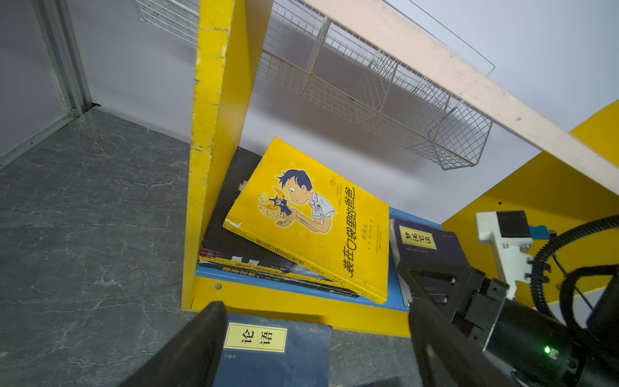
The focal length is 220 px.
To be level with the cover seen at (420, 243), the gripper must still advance 0.257 m.
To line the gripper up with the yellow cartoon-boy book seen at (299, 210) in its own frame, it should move 0.015 m to the left and 0.057 m down.
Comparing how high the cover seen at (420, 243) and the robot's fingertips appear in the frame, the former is higher.
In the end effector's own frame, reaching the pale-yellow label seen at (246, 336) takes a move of 0.101 m to the left, 0.248 m down and 0.140 m forward.
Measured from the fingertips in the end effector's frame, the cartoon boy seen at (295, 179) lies 0.023 m to the left, 0.034 m down and 0.211 m forward.
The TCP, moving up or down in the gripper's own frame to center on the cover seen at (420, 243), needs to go 0.177 m down.
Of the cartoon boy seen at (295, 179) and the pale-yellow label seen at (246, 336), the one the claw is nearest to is the cartoon boy.
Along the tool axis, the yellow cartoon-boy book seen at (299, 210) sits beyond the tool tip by 0.173 m.
